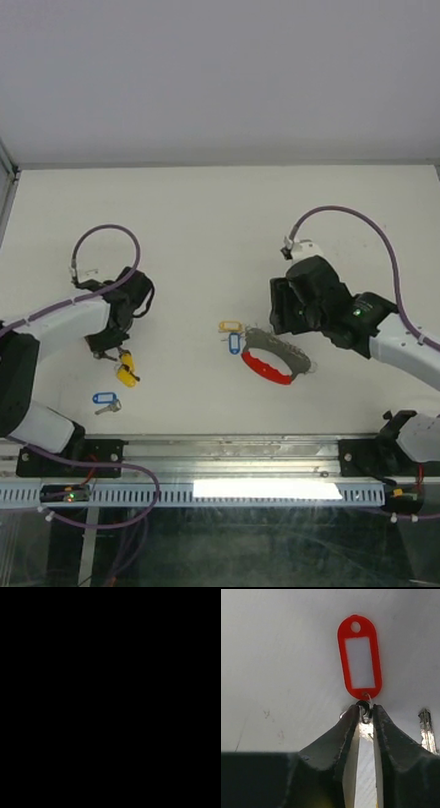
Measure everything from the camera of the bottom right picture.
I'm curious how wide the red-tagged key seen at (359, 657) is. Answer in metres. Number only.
0.022
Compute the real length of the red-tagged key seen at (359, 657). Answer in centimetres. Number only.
4.9
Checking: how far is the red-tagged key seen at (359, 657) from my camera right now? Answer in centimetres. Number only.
14.5
